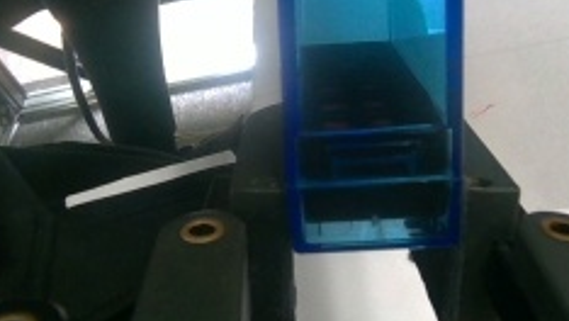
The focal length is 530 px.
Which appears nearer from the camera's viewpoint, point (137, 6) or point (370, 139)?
point (370, 139)

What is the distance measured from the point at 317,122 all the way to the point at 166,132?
1.405ft

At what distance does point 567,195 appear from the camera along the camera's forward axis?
0.705 ft

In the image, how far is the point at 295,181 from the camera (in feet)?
0.250

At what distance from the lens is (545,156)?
0.228m

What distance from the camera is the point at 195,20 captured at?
1446 mm

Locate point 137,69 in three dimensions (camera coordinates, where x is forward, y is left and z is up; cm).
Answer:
(43.3, 12.0, 7.5)

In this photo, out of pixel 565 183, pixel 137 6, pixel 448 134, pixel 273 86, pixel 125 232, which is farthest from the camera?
pixel 137 6

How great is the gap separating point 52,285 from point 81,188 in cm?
7.9

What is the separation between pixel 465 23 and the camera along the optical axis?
0.963 ft

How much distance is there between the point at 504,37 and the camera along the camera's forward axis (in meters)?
0.279

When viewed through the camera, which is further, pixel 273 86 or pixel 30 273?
pixel 273 86

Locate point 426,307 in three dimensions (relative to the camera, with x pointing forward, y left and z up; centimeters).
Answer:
(20.1, -5.4, -5.5)

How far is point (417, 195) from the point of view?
7.5cm

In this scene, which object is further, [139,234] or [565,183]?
[139,234]

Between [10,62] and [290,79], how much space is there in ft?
5.049

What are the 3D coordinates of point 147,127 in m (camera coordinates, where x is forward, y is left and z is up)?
(0.474, 0.122, 0.030)

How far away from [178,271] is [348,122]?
0.102ft

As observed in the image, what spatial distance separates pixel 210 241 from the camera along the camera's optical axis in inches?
2.79

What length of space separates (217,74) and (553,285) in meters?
1.285

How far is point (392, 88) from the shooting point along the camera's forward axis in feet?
0.259

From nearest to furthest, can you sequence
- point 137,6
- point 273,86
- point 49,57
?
point 273,86
point 137,6
point 49,57

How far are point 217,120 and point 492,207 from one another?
1192 millimetres
